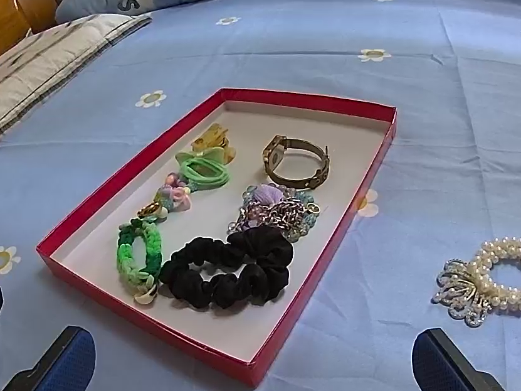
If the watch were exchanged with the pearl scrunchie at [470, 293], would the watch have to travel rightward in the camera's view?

yes

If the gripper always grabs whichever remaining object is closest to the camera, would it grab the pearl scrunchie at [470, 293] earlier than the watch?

yes

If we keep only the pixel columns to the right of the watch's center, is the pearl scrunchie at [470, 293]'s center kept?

yes

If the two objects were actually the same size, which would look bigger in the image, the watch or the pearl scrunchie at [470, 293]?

the pearl scrunchie

